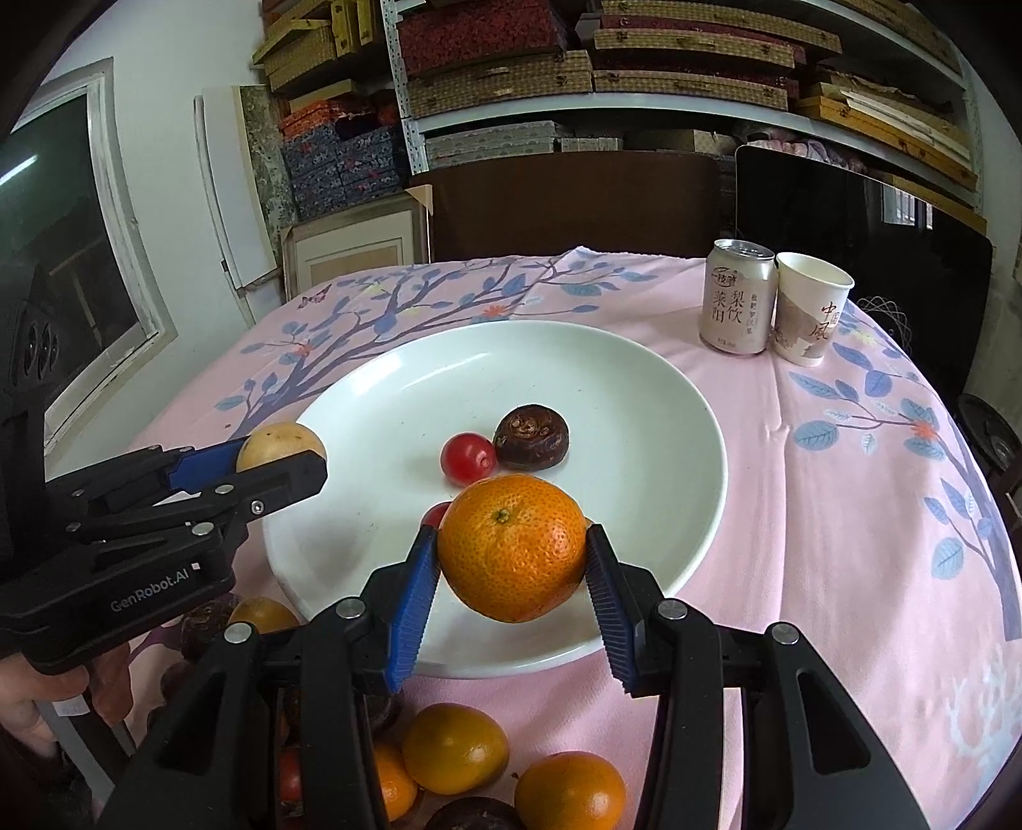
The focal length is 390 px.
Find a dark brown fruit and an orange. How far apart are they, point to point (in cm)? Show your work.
Dark brown fruit: pixel (530, 439), depth ≈ 20.7 cm
Orange: pixel (512, 534), depth ≈ 10.3 cm
Difference in the image plane ≈ 2.6 cm
Depth difference = 20.7 − 10.3 = 10.4 cm
Total distance = √(difference in the image plane² + depth difference²) = √(2.6² + 10.4²) = 10.7 cm
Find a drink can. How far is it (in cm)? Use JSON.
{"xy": [739, 292], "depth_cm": 25.7}
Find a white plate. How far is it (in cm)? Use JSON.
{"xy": [644, 468], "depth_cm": 20.8}
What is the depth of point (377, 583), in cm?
8.9
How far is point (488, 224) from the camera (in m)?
1.02
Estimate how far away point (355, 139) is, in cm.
99.7
